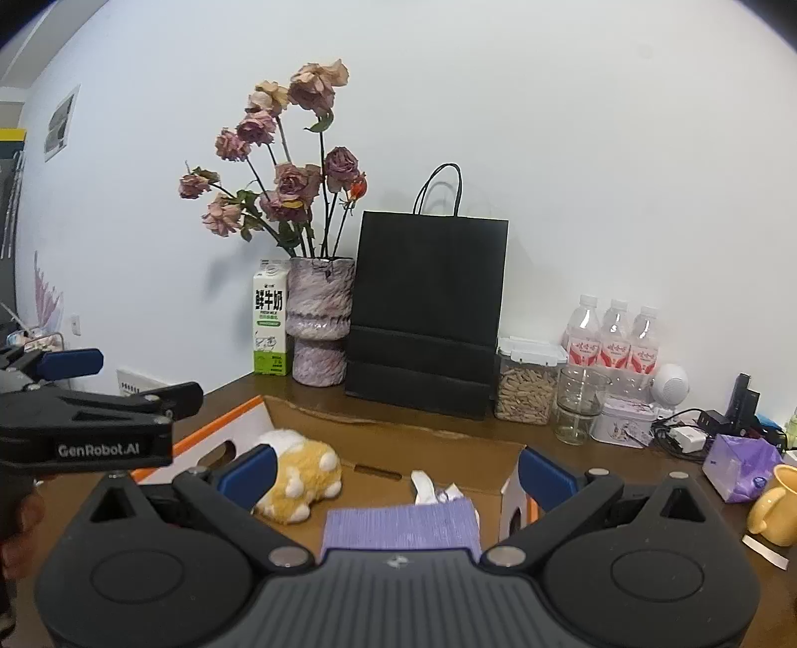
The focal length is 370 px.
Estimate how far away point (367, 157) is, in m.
0.670
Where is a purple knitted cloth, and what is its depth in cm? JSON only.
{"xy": [447, 525], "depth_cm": 31.8}
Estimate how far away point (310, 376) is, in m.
0.696
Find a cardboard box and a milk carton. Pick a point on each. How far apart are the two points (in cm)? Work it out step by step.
Cardboard box: pixel (380, 455), depth ≈ 43.1 cm
Milk carton: pixel (269, 286), depth ≈ 69.3 cm
Offset in the image plane ≈ 34.8 cm
Depth offset = 69.3 − 43.1 = 26.2 cm
Straight-line distance = √(offset in the image plane² + depth offset²) = √(34.8² + 26.2²) = 43.6 cm
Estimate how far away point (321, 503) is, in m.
0.366
